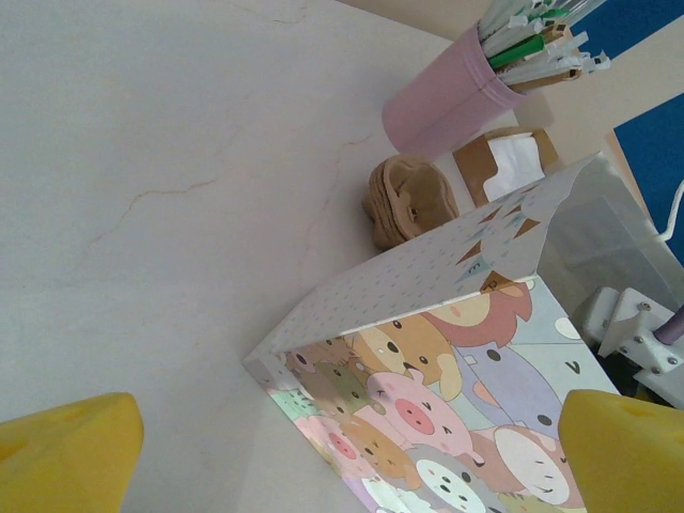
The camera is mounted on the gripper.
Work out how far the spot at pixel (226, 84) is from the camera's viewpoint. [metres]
0.425 metres.
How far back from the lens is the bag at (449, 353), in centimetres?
18.6 centimetres.
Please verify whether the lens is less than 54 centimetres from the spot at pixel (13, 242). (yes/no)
Yes.
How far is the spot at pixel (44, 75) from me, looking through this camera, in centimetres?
32.5 centimetres.
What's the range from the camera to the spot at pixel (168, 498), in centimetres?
28.3 centimetres.
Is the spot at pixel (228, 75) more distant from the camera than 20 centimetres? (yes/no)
Yes.
